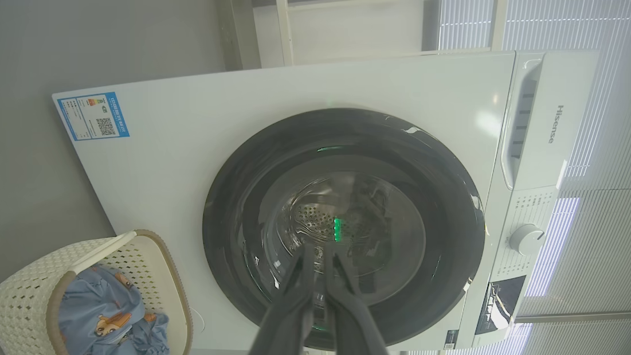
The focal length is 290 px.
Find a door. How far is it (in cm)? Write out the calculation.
Location: (234, 229)
Edges: (205, 200), (482, 243)
Apparent size = sqrt((482 - 205)**2 + (243 - 200)**2) = 280 px
True size ~ 43.6 cm
Distance from the camera = focal length * true size / apparent size = 290 * 43.6 / 280 = 45.2 cm
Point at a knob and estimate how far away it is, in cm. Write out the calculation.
Location: (526, 238)
Edges: (518, 252), (535, 226)
Apparent size = sqrt((535 - 518)**2 + (252 - 226)**2) = 31 px
True size ~ 5.1 cm
Distance from the camera = focal length * true size / apparent size = 290 * 5.1 / 31 = 47.7 cm
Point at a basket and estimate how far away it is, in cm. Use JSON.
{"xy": [17, 303], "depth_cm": 31.9}
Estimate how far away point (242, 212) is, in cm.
45.6
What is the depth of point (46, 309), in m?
0.307
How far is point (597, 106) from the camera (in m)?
1.086
